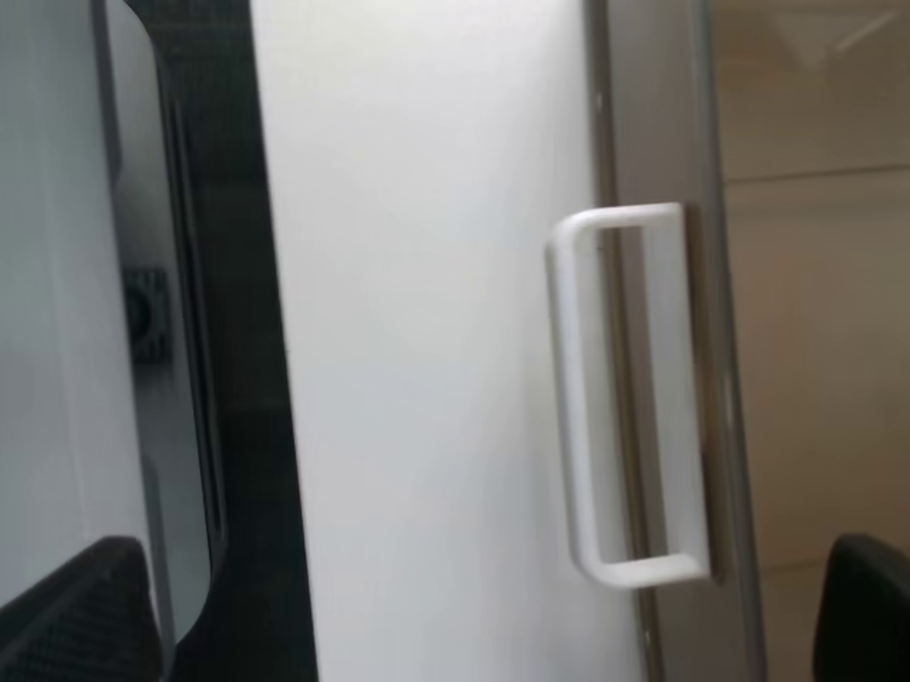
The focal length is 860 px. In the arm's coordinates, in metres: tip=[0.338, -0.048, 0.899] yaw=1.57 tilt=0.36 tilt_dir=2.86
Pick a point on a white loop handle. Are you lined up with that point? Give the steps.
White loop handle: pixel (626, 398)
Where the gripper would land: (393, 407)
Offset right in the image ~ 0.073 m
Offset up in the image ~ 0.005 m
Image right, in the arm's axes = (cos(yaw), sin(yaw)) = (cos(1.57), sin(1.57)) = (0.001, 1.000)
Image up, in the arm's axes = (-sin(yaw), cos(yaw)) = (-1.000, 0.001)
Move = offset right * image right + offset up * image up = 0.073 * (0.001, 1.000) + 0.005 * (-1.000, 0.001) = (-0.005, 0.073) m
New position = tip + move = (0.338, -0.048) + (-0.005, 0.073) = (0.333, 0.025) m
Length of the move = sqrt((-0.005)**2 + 0.073**2) = 0.073 m
Lined up (within 0.02 m)? 0.073 >= 0.02, so no
